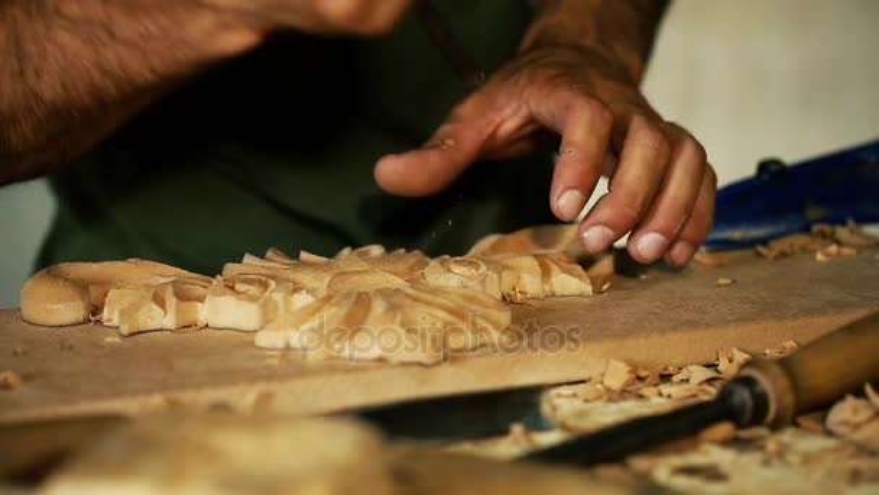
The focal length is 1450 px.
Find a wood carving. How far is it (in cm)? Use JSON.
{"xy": [326, 295], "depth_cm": 58.8}
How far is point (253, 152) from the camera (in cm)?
77.8
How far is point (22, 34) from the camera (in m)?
0.633
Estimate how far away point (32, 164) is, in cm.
67.4
